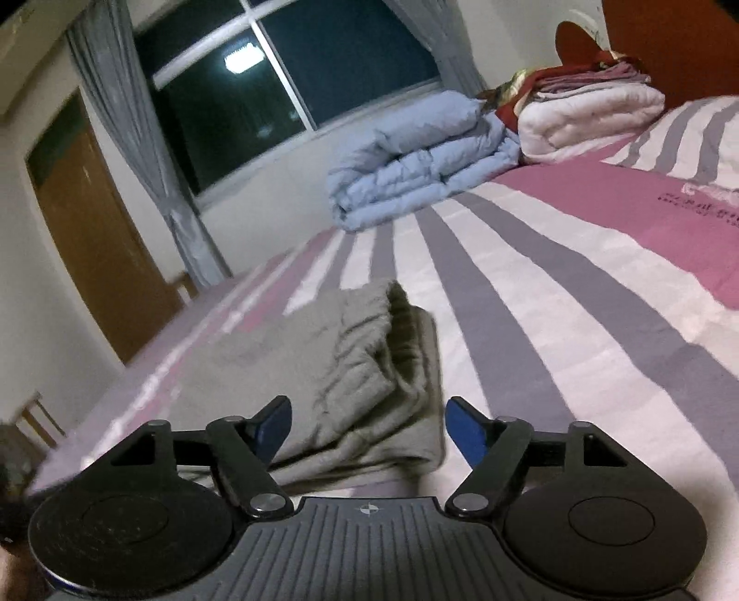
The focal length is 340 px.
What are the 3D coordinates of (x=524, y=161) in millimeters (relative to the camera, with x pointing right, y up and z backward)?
(414, 432, -798)

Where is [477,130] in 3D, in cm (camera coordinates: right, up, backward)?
(28.0, 50.2, -78.1)

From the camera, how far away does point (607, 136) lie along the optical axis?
2.185 feet

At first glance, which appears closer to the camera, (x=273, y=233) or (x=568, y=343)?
(x=568, y=343)

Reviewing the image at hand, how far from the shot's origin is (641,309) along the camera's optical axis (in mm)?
210

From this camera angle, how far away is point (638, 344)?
188mm

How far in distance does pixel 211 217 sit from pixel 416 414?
6.289 feet

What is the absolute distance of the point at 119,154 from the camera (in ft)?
4.92

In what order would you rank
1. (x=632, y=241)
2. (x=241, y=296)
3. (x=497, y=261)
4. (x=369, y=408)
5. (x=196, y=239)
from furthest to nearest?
(x=196, y=239)
(x=241, y=296)
(x=497, y=261)
(x=632, y=241)
(x=369, y=408)

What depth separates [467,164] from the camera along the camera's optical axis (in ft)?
2.71

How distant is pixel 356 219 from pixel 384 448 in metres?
0.78

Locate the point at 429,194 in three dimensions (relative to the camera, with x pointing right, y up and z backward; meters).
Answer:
(0.148, 0.323, -0.839)

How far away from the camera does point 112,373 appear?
1974 millimetres

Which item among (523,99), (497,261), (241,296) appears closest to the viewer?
(497,261)

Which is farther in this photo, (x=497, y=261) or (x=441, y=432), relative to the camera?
(x=497, y=261)

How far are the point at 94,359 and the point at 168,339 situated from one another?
1.61 metres

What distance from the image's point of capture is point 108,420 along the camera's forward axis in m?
0.60

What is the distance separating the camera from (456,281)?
398 mm

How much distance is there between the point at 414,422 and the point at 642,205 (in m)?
0.42

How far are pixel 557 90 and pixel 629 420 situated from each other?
88.6cm

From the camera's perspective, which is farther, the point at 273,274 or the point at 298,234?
the point at 298,234

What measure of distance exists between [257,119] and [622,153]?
1746 mm

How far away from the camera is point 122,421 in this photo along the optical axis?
1.783 feet
